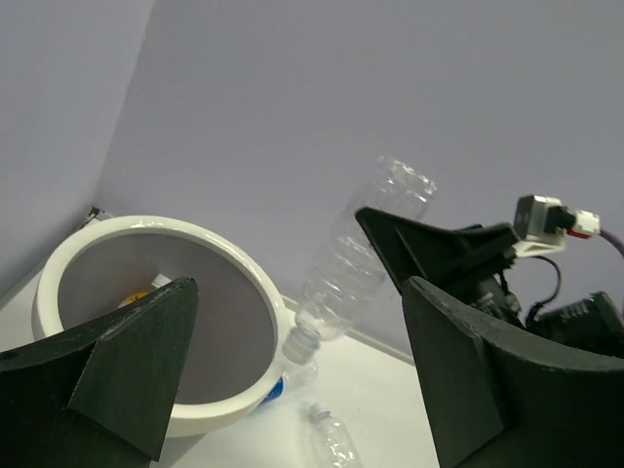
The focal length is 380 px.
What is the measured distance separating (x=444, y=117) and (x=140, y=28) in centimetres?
52.2

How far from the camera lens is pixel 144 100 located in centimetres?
67.5

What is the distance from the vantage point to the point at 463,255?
0.290 meters

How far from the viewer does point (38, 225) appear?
59.7cm

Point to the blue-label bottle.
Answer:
[278, 385]

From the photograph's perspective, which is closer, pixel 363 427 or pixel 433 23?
pixel 433 23

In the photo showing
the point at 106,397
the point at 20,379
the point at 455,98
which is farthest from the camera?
the point at 455,98

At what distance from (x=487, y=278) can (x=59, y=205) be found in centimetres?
67.1

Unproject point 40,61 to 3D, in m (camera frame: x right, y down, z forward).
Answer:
(-0.293, -0.190, 0.403)

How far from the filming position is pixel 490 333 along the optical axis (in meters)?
0.086

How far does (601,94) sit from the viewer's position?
0.639m

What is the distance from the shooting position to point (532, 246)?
306 mm

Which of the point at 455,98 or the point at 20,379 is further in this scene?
the point at 455,98

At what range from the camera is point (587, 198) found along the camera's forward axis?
748 mm

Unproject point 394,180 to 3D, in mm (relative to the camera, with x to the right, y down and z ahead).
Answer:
(67, -50, 322)

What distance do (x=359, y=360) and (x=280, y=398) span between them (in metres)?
0.255

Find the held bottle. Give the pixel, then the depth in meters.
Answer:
[361, 253], 0.318 meters

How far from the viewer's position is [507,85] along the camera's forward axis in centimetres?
63.7

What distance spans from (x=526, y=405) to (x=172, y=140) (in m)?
0.750
